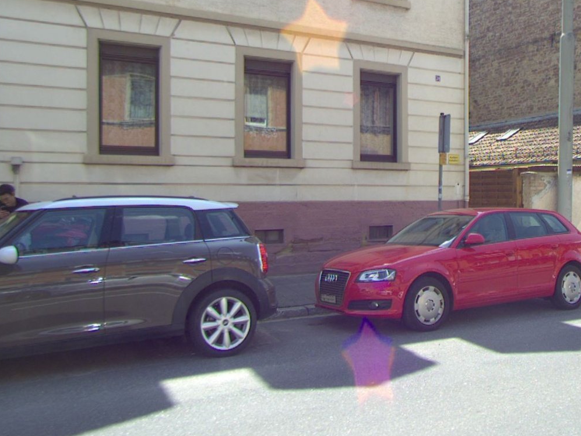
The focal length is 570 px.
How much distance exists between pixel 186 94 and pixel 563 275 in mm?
6690

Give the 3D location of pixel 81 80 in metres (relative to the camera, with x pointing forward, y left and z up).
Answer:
(9.46, 3.26, 2.11)

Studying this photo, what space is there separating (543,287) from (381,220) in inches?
175

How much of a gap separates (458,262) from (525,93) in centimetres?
1909

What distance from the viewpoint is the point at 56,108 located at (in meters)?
9.35

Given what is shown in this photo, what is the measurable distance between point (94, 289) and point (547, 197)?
11.1 meters

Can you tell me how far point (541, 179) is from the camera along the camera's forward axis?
42.8 feet

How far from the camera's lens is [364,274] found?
21.8 ft

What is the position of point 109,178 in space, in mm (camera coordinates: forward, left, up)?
(9686, 2876, 632)

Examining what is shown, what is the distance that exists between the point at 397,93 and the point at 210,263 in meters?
7.10

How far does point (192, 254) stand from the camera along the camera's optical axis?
5902 mm

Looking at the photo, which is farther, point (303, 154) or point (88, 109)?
point (303, 154)

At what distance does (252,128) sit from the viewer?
36.6 ft

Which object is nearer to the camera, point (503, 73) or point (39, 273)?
point (39, 273)

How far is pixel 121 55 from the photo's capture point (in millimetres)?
9795

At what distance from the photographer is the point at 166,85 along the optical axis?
9.96 m

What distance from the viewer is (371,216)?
11434 millimetres

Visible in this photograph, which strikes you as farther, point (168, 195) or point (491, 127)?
point (491, 127)

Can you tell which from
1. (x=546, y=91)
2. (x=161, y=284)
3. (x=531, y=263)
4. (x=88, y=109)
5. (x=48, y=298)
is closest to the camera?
(x=48, y=298)

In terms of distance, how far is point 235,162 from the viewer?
10.4m

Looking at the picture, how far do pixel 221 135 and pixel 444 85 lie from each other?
5032 millimetres

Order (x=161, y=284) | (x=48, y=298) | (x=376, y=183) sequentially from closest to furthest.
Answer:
(x=48, y=298) → (x=161, y=284) → (x=376, y=183)

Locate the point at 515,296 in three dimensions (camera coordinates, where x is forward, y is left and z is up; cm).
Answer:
(726, -295, -100)
